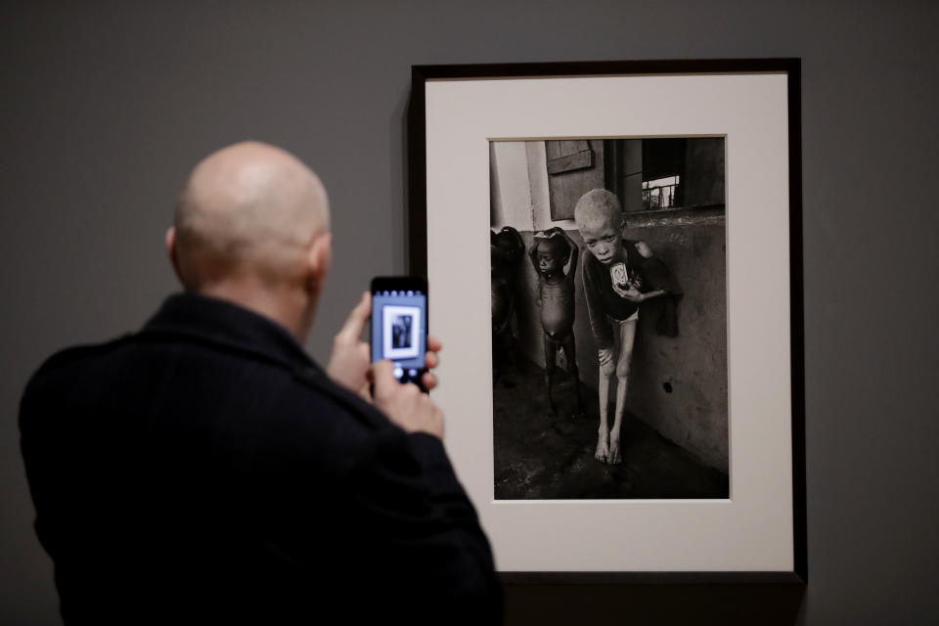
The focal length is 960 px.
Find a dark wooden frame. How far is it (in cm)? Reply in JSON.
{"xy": [794, 262], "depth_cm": 139.6}
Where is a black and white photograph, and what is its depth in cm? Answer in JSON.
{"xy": [609, 318], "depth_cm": 141.8}
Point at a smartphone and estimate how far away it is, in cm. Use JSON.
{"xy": [400, 325], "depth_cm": 113.1}
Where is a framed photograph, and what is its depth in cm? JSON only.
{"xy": [616, 313], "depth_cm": 141.7}
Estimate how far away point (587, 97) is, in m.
1.40
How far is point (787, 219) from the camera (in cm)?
139.7
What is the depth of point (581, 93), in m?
1.40
